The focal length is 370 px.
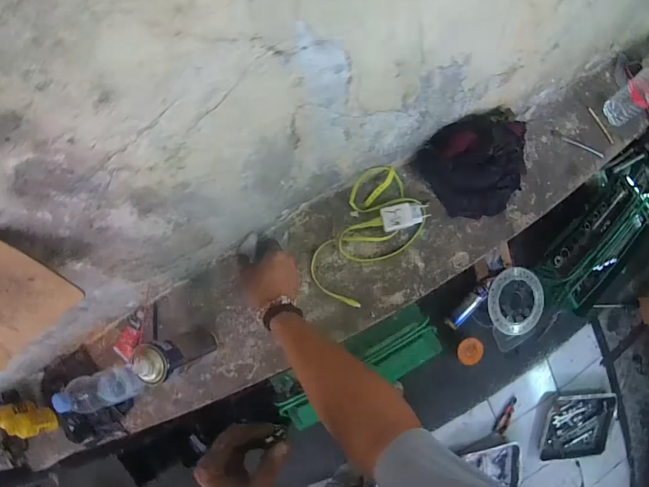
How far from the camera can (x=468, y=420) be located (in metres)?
1.236

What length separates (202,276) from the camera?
658 millimetres

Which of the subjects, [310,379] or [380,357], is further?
[380,357]

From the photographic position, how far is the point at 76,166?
0.279 metres

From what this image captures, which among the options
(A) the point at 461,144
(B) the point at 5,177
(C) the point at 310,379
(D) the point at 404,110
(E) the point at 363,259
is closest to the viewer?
(B) the point at 5,177

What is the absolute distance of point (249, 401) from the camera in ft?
3.756

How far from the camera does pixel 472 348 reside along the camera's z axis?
1.153 m

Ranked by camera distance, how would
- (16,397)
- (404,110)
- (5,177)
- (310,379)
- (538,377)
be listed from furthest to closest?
(538,377) > (16,397) > (404,110) > (310,379) > (5,177)

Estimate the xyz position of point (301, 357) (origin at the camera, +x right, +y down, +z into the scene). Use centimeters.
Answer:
(-2.6, 14.3, 44.6)

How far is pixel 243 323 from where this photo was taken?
25.68 inches

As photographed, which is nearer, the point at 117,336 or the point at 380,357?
the point at 117,336

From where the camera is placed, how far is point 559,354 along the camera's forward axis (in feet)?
4.165

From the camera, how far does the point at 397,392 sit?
14.25 inches

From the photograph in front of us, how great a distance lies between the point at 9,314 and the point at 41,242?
117 mm

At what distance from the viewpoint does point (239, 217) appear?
56.5cm

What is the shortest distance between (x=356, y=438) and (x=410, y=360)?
84.0cm

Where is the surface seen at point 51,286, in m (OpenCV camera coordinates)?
(-0.316, 0.053, 0.340)

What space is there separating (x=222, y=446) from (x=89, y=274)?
0.326 m

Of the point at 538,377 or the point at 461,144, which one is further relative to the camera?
the point at 538,377

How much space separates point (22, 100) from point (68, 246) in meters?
0.244

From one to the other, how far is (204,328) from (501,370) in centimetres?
116.4

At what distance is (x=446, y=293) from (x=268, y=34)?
1236 mm

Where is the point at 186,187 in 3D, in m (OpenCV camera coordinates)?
(-0.165, -0.068, 0.415)
